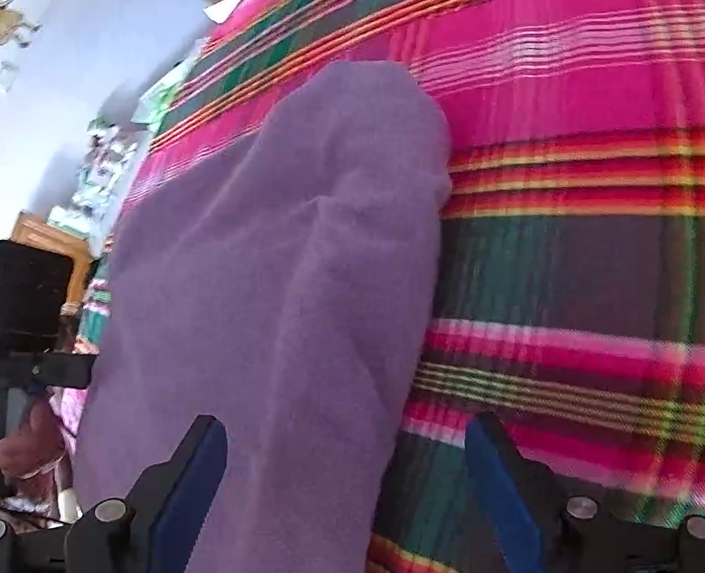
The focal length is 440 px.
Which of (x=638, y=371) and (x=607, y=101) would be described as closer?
(x=638, y=371)

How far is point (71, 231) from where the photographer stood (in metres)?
1.303

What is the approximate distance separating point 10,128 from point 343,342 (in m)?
1.749

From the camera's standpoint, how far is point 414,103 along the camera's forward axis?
0.499 ft

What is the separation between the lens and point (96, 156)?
1.309m

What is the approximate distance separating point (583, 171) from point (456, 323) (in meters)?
0.068

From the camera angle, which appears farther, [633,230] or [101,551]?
[633,230]

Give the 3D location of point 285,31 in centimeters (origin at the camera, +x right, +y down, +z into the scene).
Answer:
(-6.1, -23.6, 35.5)

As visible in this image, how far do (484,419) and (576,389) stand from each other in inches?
1.23

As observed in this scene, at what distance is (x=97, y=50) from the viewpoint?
1302mm

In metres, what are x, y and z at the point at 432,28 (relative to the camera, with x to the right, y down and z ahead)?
(0.044, -0.143, 0.211)

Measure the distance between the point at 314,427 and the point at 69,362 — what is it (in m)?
0.197

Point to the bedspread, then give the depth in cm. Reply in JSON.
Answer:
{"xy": [673, 232], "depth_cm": 10.3}

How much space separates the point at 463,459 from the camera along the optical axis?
4.98 inches

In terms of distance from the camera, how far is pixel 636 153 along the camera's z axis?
11.7 centimetres

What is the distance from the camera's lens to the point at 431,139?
0.148m

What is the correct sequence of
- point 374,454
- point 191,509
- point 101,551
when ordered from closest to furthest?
point 101,551, point 191,509, point 374,454

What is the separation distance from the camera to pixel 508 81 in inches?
6.44
